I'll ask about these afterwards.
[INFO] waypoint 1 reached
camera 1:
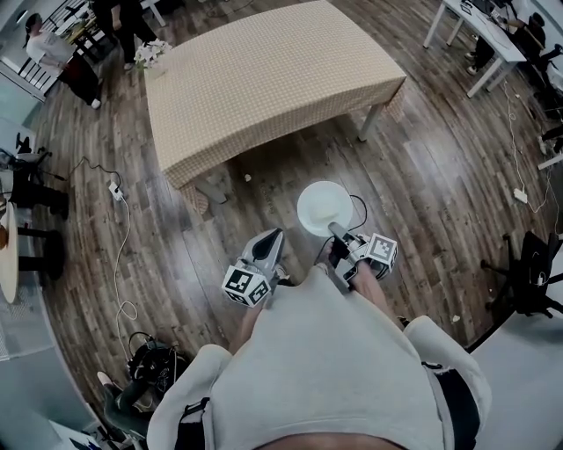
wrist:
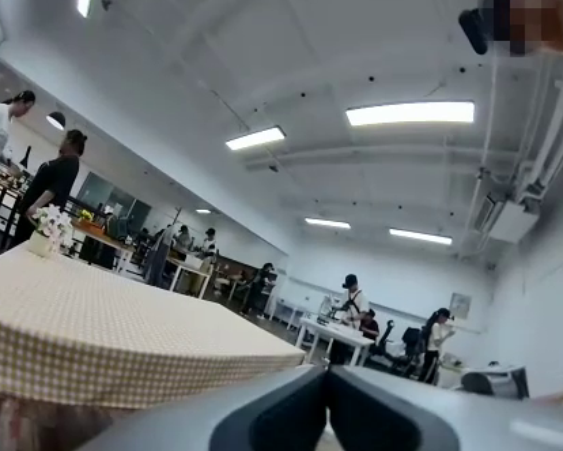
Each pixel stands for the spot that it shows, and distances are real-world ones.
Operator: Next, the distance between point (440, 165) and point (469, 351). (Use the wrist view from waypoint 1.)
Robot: About 3.94 metres
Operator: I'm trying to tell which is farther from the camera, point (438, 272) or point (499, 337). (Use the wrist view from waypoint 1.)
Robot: Point (438, 272)
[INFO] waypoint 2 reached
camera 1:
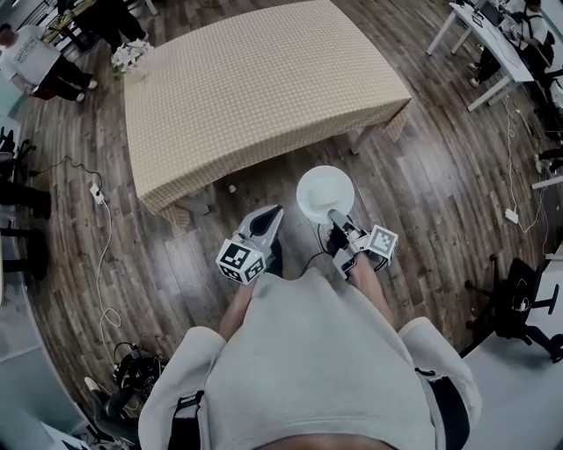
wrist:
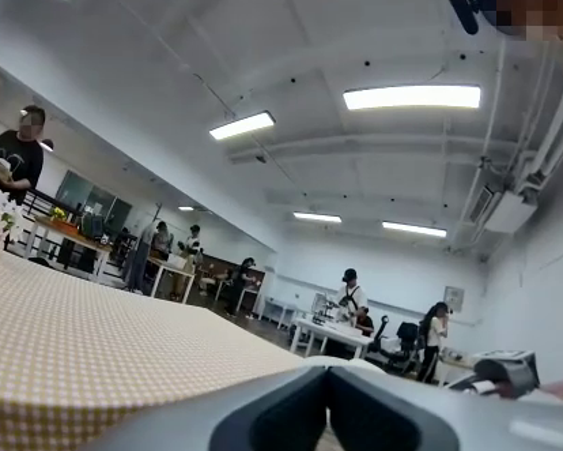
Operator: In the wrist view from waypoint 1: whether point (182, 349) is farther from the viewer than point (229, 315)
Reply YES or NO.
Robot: NO
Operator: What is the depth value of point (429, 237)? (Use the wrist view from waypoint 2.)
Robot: About 3.98 metres
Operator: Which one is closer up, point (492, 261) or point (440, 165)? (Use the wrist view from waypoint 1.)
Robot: Point (440, 165)
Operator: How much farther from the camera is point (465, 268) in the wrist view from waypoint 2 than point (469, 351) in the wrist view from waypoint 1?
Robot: 0.83 metres
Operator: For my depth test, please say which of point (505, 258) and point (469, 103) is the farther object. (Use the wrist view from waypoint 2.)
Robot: Point (505, 258)
